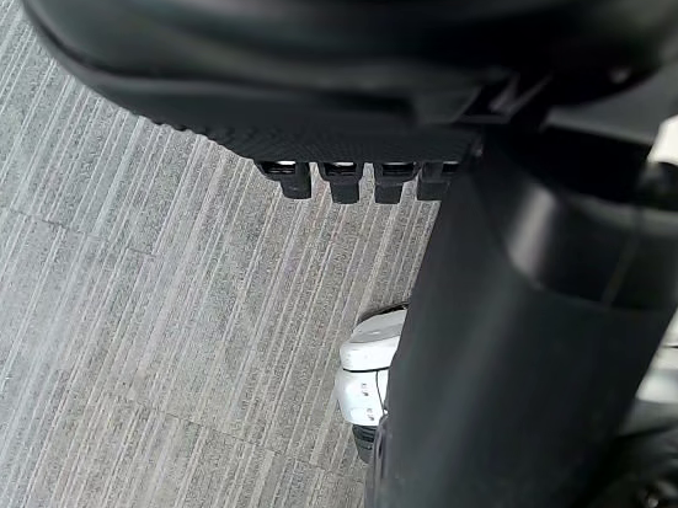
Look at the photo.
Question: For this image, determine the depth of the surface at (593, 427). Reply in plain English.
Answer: Maybe 4.6cm.

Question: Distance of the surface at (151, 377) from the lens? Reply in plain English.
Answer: I'd estimate 62.0cm.

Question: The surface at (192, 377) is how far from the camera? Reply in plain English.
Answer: Around 61.7cm.

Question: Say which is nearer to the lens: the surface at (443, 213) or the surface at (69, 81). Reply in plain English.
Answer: The surface at (443, 213) is the nearer one.

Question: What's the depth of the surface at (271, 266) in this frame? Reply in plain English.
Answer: Maybe 63.4cm.

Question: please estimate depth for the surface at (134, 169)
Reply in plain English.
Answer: 66.8cm.

